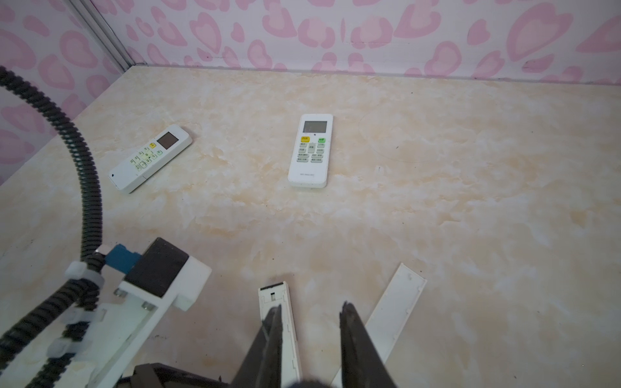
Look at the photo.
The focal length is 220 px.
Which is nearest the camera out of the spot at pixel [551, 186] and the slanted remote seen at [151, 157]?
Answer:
spot at pixel [551, 186]
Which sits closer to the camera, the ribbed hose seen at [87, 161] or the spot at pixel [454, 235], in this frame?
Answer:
ribbed hose seen at [87, 161]
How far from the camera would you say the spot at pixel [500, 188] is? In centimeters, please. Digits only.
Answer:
27.5
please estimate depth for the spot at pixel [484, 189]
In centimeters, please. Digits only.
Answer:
27.7
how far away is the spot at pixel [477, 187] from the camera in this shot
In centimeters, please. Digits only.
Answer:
28.0
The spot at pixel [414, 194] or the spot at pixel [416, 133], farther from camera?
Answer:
spot at pixel [416, 133]
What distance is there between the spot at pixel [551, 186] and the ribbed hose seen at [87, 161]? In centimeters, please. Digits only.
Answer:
47.3
